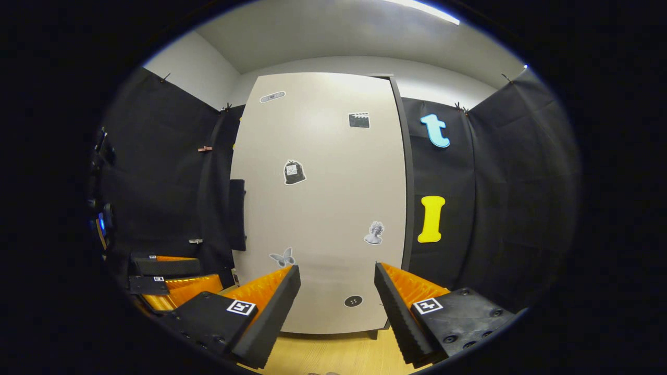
From the camera's point of view, is the point at (436, 107) or the point at (279, 124) farther away?
1: the point at (436, 107)
2: the point at (279, 124)
1
Which lies at a shorter distance from the camera: the point at (446, 120) or the point at (363, 274)?
1: the point at (446, 120)
2: the point at (363, 274)
2
What depth would a depth sensor at the camera report for the point at (206, 177)?
1: 912 millimeters
2: 593 millimeters
1
what depth is the point at (204, 152) at
1: 4444 millimeters
2: 2023 millimeters
3: 419 millimeters
4: 921 millimeters
4
Let me know the depth of the point at (382, 155).
1: 485 millimeters
2: 230 millimeters
3: 334 millimeters
4: 159 millimeters
3
